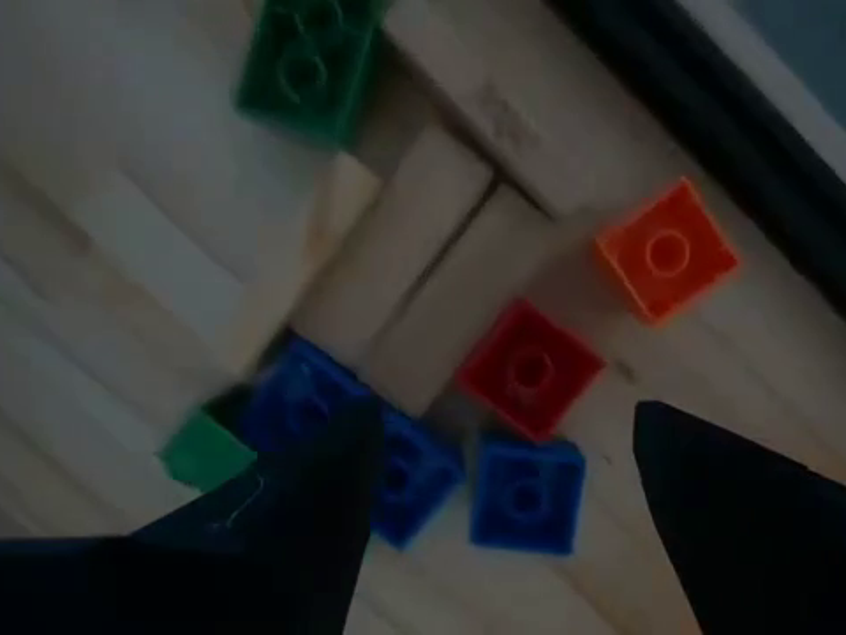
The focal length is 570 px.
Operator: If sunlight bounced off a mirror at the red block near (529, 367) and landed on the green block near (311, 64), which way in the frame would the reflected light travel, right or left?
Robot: left
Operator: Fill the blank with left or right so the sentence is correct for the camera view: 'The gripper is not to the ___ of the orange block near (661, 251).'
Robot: right
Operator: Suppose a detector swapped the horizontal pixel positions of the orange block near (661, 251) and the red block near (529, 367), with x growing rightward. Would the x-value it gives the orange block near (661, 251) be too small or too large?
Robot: too small
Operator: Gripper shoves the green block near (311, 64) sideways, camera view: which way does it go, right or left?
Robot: left
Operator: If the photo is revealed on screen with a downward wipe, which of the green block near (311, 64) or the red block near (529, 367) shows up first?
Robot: the green block
